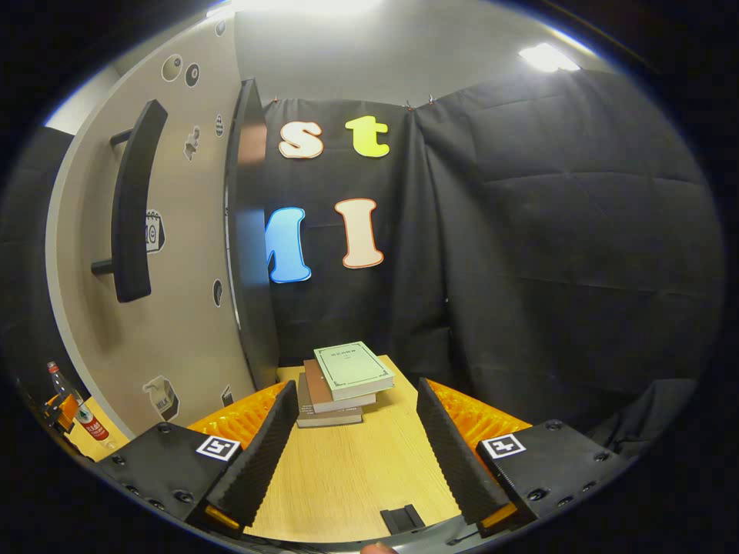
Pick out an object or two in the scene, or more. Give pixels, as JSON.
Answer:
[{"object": "bottle", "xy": [85, 415]}]

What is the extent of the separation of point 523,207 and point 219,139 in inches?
30.57

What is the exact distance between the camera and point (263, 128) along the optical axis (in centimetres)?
52.4

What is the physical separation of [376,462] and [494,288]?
2.151ft

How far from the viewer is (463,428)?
8.4 cm

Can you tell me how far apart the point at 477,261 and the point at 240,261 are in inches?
27.56

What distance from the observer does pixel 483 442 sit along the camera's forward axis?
2.55 inches

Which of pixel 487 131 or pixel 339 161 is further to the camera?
pixel 339 161

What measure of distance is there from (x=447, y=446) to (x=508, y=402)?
2.806 feet

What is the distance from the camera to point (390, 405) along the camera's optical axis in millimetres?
551

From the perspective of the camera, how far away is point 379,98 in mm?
875

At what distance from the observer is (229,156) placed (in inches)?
12.64

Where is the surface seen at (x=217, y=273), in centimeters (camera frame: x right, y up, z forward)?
(-21.6, 0.7, 30.3)

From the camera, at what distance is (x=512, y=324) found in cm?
68.3

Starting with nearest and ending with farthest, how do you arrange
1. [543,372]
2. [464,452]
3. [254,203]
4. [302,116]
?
1. [464,452]
2. [254,203]
3. [543,372]
4. [302,116]

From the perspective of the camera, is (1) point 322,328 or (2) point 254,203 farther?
(1) point 322,328

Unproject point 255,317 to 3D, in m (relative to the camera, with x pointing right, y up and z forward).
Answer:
(-0.223, -0.089, 0.438)

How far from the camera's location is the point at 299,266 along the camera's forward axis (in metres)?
0.779
